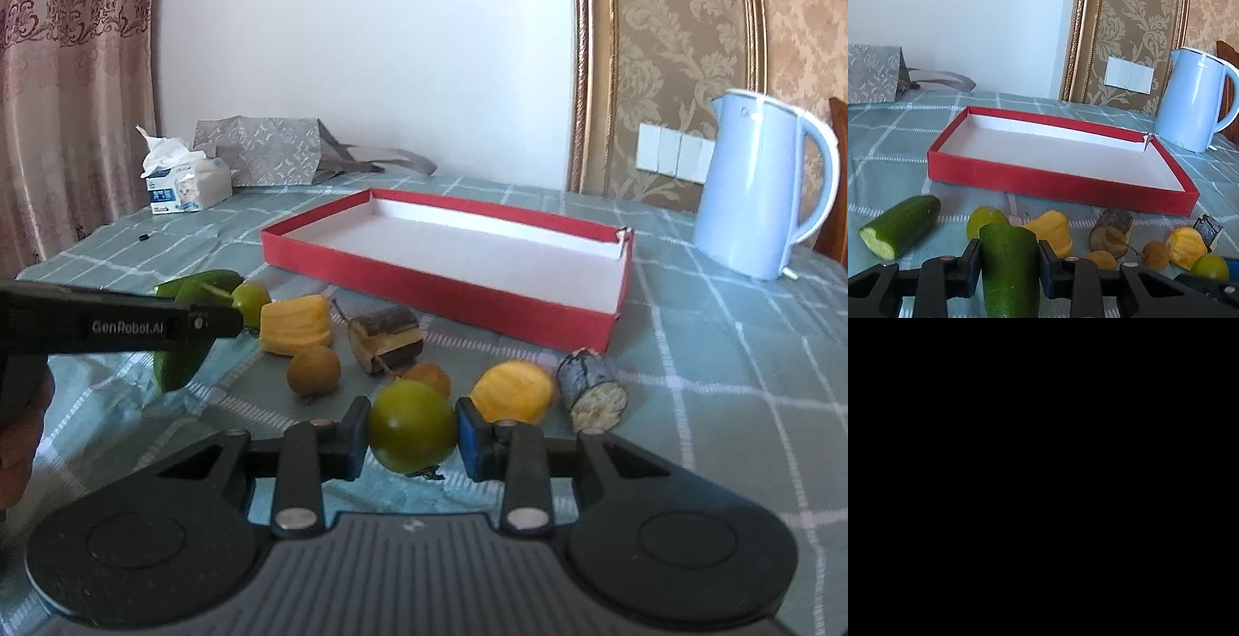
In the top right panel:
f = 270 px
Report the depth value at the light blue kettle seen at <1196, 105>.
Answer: 54.2 centimeters or so.
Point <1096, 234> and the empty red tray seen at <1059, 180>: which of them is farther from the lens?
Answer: Probably the empty red tray seen at <1059, 180>.
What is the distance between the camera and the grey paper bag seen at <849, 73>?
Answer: The depth is 42.0 centimeters.
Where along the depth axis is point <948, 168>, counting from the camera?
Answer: Roughly 26.0 centimeters.
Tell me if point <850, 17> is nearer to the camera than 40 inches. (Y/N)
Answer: Y.
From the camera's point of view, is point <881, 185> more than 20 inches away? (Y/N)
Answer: N.
